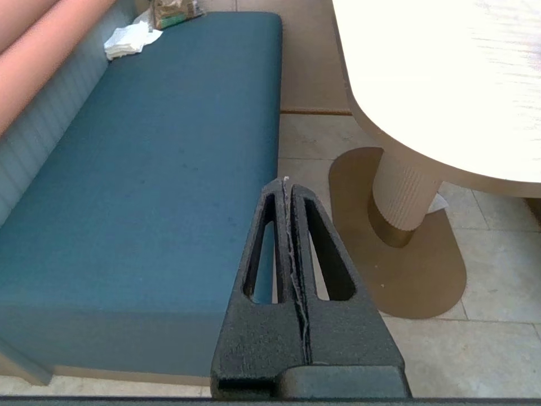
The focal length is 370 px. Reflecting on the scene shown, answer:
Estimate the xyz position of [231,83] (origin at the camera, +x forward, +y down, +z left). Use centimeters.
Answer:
(99.0, -32.0, 10.5)

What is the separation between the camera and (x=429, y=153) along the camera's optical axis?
36.7 cm

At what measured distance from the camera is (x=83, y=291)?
1.842 feet

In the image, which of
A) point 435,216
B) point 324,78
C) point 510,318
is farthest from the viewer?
point 324,78

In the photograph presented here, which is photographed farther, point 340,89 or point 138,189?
point 340,89

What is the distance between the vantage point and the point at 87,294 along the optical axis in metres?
0.557

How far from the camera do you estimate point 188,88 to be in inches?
38.41

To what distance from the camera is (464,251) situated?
126.9 cm

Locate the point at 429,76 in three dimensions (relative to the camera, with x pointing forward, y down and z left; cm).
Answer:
(47.2, -15.7, -19.7)

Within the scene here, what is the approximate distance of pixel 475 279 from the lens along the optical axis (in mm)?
1198

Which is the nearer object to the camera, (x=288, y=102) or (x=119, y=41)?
(x=119, y=41)

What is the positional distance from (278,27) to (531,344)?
4.158 feet

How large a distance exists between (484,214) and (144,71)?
1.257m

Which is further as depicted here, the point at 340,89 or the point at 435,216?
the point at 340,89

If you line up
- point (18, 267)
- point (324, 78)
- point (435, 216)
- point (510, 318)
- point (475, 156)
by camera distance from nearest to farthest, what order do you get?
1. point (475, 156)
2. point (18, 267)
3. point (510, 318)
4. point (435, 216)
5. point (324, 78)

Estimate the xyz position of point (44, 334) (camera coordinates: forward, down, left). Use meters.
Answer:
(0.628, 0.233, 0.402)

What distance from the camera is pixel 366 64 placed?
1.600 feet

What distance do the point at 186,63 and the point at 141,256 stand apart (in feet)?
2.225

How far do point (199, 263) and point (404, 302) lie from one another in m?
0.740

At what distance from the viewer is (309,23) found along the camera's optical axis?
1.456 meters

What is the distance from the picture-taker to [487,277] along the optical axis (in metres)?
1.206

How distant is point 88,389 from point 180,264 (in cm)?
51.5

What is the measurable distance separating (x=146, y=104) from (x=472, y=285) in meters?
1.107
